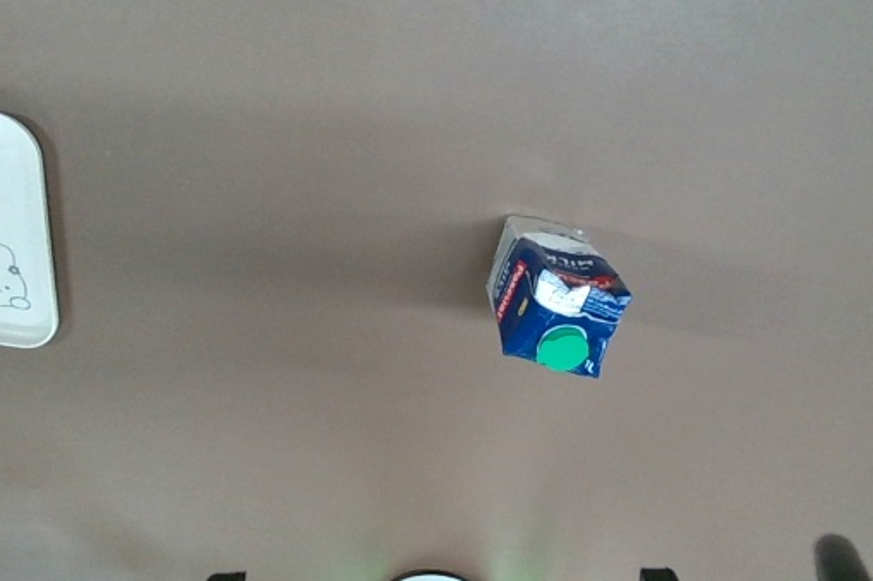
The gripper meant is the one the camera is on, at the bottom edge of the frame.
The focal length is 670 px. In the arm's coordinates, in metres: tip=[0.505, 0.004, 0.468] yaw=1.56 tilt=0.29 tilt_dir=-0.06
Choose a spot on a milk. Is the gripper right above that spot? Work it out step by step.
Milk: pixel (559, 304)
Going straight down, the gripper lands at: (477, 197)
Error right in the image ≈ 0.054 m
Error up in the image ≈ -0.027 m
Image right, in the arm's axes = (cos(yaw), sin(yaw)) = (cos(1.56), sin(1.56)) = (0.011, 1.000)
Image up, in the arm's axes = (-sin(yaw), cos(yaw)) = (-1.000, 0.011)
Move = error right × image right + error up × image up = 0.054 × (0.011, 1.000) + (-0.027) × (-1.000, 0.011) = (0.028, 0.054) m
New position = tip + move = (0.505, 0.004) + (0.028, 0.054) = (0.533, 0.058) m
Length of the move = √(0.028² + 0.054²) = 0.061 m
Lined up (within 0.02 m)? 0.061 ≥ 0.02, so no
